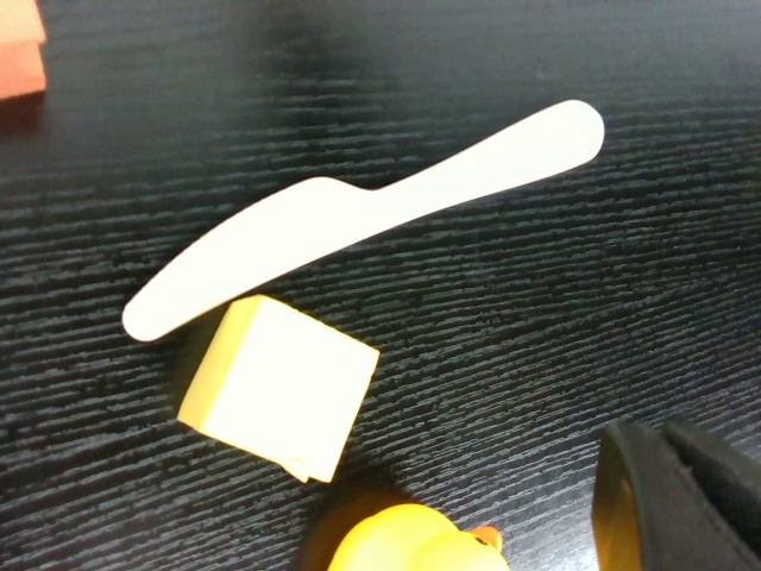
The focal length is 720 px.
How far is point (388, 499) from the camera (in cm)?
22.2
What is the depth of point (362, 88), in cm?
23.4
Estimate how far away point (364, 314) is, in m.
0.224
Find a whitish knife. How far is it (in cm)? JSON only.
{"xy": [358, 214], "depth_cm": 22.1}
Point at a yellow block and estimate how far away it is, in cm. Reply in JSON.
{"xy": [280, 386], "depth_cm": 17.2}
